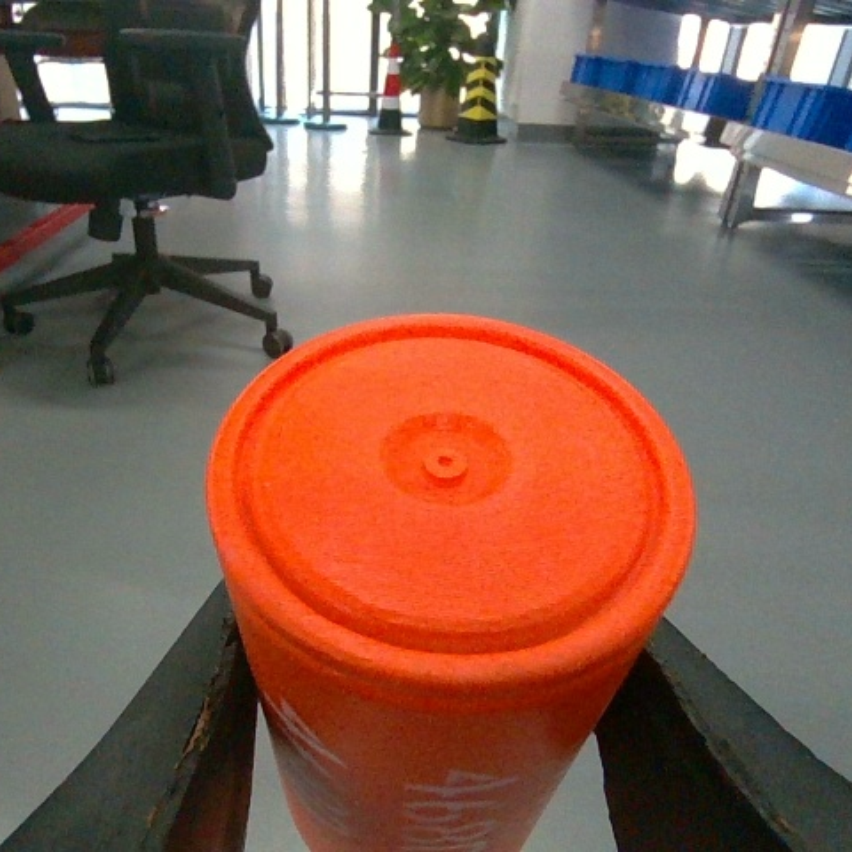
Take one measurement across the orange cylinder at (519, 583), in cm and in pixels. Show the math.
Actual size ~ 4.0 cm
Edges: (226, 583), (680, 583)
Apparent size = 680 - 226 = 454 px
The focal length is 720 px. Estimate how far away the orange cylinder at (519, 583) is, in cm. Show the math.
Distance = focal length * actual size / apparent size = 720 * 4.0 / 454 = 6.3 cm
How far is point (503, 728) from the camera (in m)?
0.06
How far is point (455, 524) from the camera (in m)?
0.06
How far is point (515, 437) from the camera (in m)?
0.07
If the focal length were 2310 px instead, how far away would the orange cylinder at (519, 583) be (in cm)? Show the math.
Distance = focal length * actual size / apparent size = 2310 * 4.0 / 454 = 20.4 cm
